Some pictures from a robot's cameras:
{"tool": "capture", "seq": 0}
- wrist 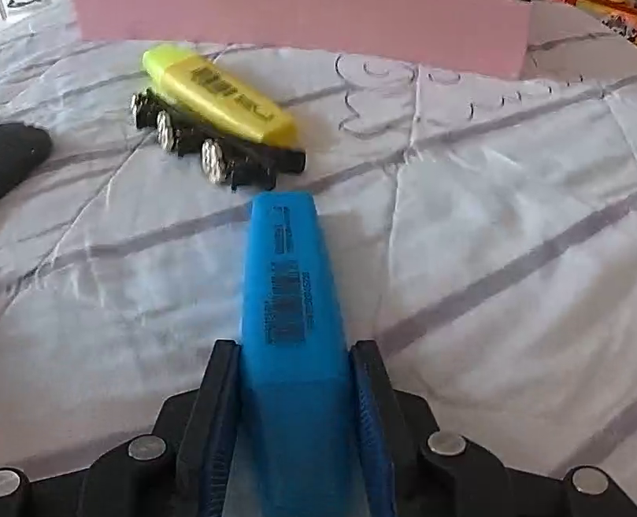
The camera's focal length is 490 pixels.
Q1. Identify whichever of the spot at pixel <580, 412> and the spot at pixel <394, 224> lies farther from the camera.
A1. the spot at pixel <394, 224>

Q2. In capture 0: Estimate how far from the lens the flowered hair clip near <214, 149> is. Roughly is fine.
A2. about 0.17 m

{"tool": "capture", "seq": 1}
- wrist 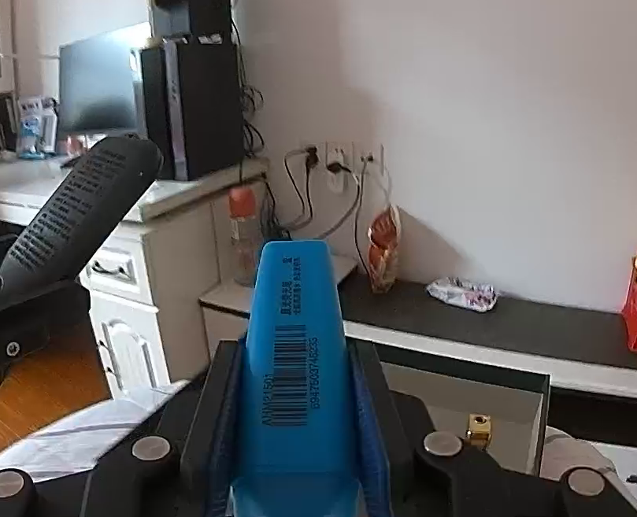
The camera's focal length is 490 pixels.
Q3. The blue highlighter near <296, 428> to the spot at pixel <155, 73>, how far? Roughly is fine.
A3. about 1.23 m

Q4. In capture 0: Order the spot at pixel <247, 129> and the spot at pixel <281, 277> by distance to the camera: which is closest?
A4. the spot at pixel <281, 277>

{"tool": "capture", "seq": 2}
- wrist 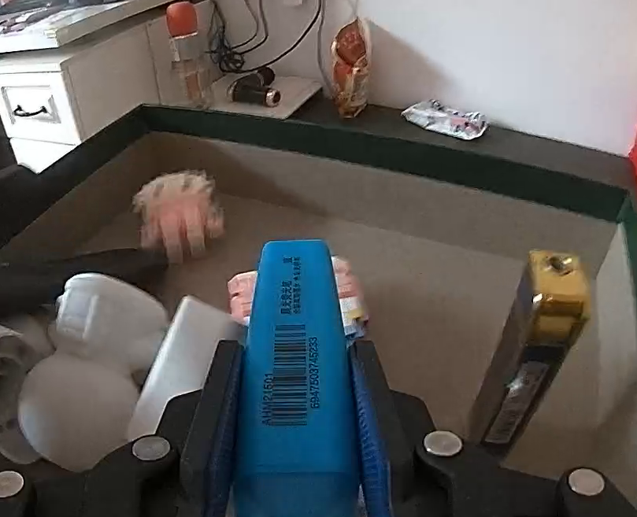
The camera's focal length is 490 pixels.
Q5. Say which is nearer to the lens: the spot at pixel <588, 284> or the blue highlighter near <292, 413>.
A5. the blue highlighter near <292, 413>

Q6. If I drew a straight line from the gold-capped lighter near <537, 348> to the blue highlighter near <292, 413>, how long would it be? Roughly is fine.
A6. about 0.07 m

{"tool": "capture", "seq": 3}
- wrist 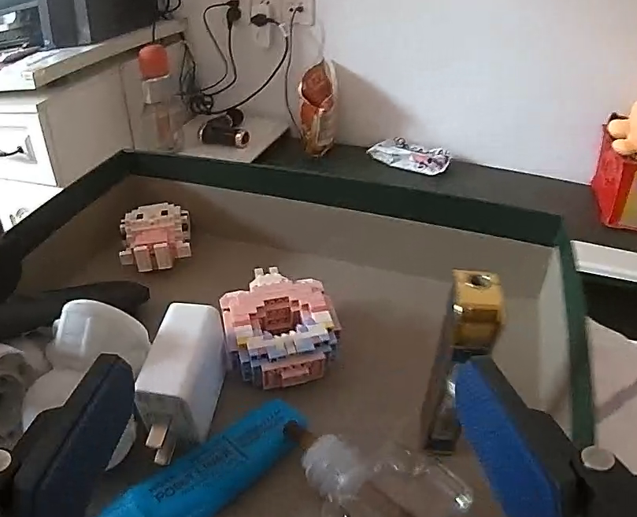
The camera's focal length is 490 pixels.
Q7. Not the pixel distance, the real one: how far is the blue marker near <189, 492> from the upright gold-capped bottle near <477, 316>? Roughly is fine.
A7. about 0.12 m

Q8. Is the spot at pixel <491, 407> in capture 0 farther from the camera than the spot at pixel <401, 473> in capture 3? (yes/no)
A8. no

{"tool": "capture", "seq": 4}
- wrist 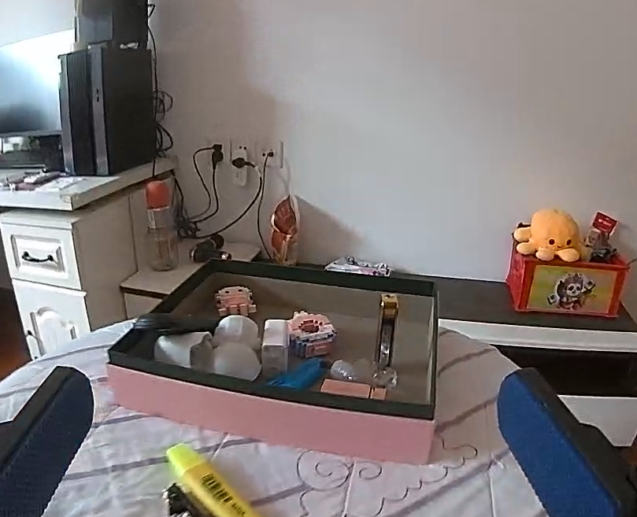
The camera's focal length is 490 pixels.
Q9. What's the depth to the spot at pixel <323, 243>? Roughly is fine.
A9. about 1.55 m

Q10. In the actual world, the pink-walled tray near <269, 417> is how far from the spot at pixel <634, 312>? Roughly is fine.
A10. about 1.51 m

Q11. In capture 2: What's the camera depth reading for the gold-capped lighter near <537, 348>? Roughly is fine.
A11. about 0.12 m

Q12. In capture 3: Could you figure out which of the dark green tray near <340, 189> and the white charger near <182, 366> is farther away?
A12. the dark green tray

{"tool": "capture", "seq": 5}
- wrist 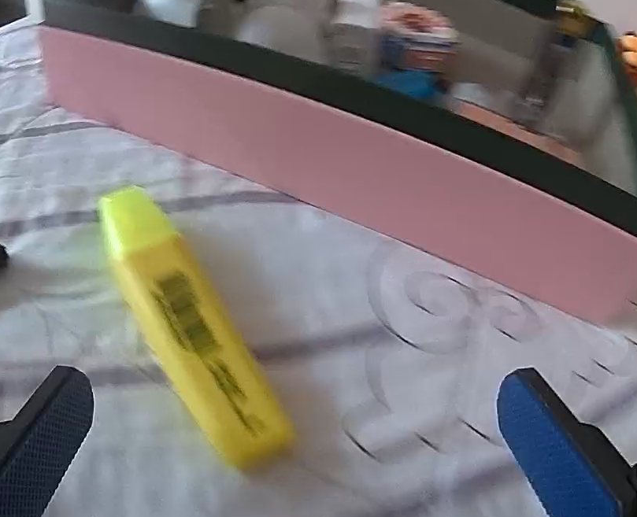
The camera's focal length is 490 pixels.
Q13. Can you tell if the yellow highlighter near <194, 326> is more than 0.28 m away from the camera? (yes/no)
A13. no

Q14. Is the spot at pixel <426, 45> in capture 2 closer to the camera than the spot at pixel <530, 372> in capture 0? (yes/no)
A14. no

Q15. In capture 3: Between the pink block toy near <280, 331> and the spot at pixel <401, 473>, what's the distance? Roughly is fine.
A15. about 0.09 m

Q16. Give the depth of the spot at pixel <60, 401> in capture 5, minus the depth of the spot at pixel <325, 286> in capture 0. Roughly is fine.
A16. -0.03 m

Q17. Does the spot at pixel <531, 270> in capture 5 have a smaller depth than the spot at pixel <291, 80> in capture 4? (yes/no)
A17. yes

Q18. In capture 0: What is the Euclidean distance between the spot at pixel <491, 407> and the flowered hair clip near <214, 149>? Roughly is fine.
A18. about 0.13 m

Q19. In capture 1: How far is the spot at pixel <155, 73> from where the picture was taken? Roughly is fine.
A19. about 1.14 m

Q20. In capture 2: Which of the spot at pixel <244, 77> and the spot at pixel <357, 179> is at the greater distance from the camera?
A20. the spot at pixel <244, 77>

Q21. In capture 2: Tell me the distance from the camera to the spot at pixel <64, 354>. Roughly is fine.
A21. about 0.15 m

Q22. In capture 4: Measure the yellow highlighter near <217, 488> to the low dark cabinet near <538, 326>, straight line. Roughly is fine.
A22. about 1.08 m

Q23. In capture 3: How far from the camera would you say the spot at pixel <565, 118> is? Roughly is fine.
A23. about 1.02 m

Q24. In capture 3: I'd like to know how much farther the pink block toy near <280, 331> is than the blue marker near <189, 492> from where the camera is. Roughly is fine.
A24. about 0.06 m

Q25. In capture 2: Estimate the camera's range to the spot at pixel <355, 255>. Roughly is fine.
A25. about 0.24 m

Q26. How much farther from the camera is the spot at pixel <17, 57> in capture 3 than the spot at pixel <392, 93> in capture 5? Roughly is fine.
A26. 0.77 m

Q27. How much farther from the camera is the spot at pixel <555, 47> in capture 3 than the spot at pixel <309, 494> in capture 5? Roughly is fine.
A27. 0.81 m

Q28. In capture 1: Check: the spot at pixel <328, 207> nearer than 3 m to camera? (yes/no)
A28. yes

